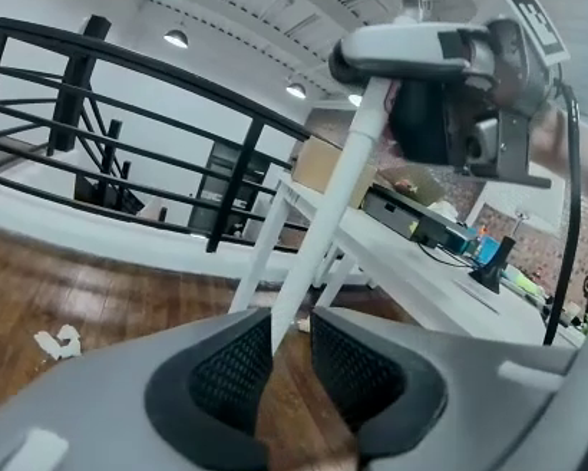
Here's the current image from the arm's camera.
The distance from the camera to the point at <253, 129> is 100.3 cm.
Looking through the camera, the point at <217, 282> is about 124.2 cm away.
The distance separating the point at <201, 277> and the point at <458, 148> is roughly 129.6 cm.
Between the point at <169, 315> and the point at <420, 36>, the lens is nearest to the point at <420, 36>.
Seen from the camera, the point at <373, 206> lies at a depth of 63.0 cm.
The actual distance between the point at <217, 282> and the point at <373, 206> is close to 99.3 cm.
